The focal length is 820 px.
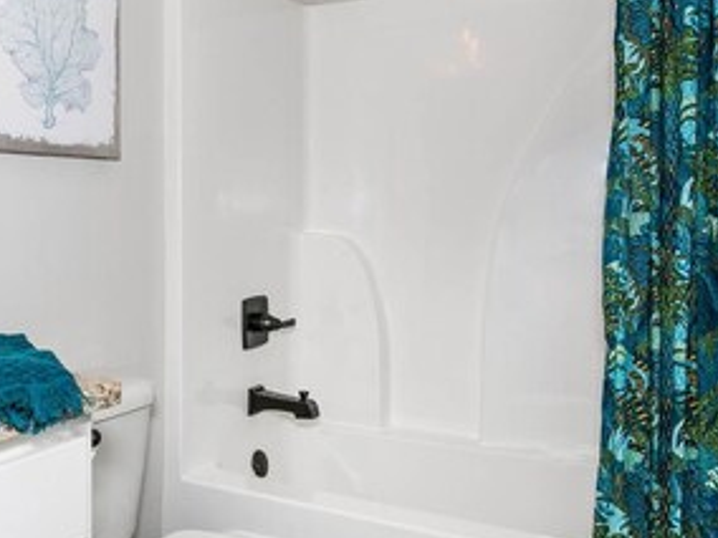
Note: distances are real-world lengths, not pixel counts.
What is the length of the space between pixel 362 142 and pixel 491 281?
0.62 meters

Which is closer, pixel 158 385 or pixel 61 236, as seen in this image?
pixel 61 236

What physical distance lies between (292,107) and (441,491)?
1.32 meters

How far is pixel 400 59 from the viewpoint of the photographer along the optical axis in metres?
2.76

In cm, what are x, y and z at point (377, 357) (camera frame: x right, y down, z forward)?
(5, 29, 279)

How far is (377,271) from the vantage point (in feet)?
9.31

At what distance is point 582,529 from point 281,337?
1.02 meters

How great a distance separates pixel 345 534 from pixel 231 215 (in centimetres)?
97

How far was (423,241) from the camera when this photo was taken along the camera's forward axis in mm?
2770

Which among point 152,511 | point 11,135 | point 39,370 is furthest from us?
point 152,511

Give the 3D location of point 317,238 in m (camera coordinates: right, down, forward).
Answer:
(-0.15, -0.11, 2.85)

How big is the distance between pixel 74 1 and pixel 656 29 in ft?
4.26

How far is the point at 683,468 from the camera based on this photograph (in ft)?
6.15

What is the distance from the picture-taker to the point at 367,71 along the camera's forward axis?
280 cm

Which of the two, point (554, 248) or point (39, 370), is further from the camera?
point (554, 248)

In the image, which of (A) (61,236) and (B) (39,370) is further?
(A) (61,236)

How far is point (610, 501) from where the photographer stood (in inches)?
75.2

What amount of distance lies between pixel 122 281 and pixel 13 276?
0.39 m

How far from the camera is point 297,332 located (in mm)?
2849

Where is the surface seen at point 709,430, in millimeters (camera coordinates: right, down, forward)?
(685, 320, 1852)

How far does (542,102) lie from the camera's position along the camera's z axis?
2.61m

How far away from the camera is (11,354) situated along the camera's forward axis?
111 centimetres

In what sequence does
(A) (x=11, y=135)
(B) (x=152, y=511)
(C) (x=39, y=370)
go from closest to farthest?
1. (C) (x=39, y=370)
2. (A) (x=11, y=135)
3. (B) (x=152, y=511)
